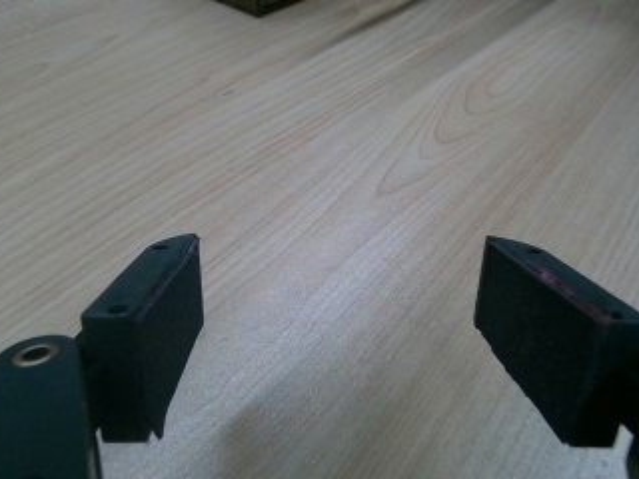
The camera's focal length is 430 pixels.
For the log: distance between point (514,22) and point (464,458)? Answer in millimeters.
310 millimeters
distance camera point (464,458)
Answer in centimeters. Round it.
12 centimeters
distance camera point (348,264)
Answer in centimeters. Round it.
17 centimeters
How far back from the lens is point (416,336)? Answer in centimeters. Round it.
15 centimeters
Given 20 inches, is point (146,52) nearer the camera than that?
yep
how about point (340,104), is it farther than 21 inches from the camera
nope
